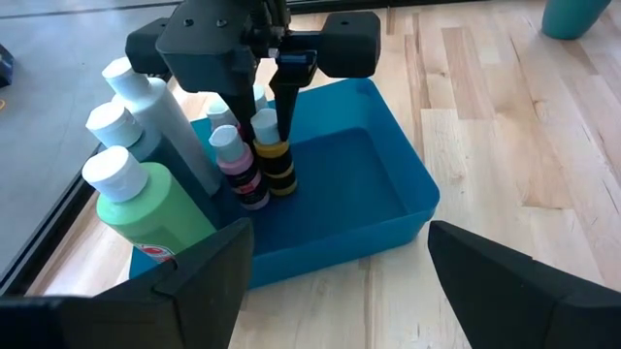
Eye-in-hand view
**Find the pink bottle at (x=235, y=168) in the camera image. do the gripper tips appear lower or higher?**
The gripper tips are lower in the camera image.

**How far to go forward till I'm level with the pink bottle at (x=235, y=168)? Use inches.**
The pink bottle at (x=235, y=168) is 6.9 in ahead.

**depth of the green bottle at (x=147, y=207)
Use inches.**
Close to 7.4 in.

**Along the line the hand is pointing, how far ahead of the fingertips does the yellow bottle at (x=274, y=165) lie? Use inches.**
7.8 in ahead.

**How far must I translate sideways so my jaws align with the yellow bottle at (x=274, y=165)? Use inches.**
Looks like 1.9 in to the left.

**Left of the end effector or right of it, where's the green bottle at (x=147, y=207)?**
Should be left.

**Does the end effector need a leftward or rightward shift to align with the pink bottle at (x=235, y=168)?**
Left, judging by the image.

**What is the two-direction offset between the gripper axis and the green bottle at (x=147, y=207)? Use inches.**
The gripper should go 4.4 in to the left and 1.0 in down.

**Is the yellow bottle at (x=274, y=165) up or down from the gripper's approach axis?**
Go down.

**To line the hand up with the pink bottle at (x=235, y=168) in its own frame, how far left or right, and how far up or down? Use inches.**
The in-plane displacement from the gripper axis to the pink bottle at (x=235, y=168) amounts to 3.2 in to the left and 1.4 in down.

